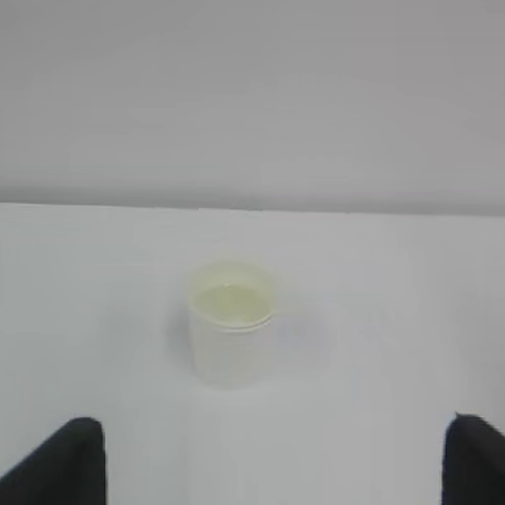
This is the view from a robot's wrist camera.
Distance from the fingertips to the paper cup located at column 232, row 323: thirty-four centimetres.
